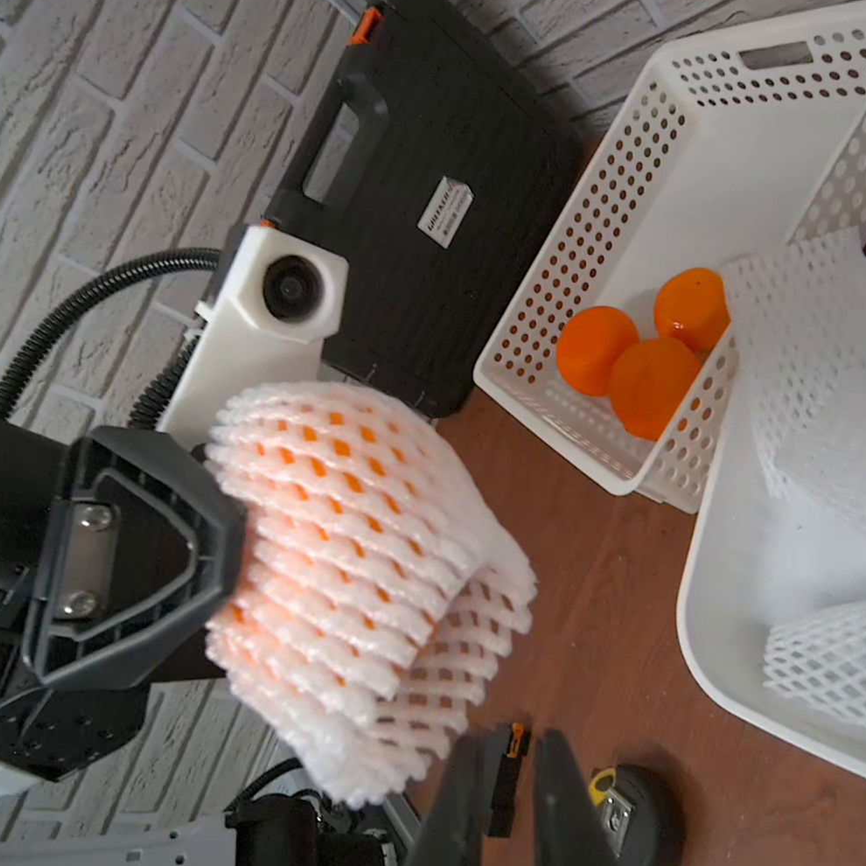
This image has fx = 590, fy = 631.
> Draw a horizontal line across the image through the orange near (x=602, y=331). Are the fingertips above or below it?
below
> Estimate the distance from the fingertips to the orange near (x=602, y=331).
42.2 centimeters
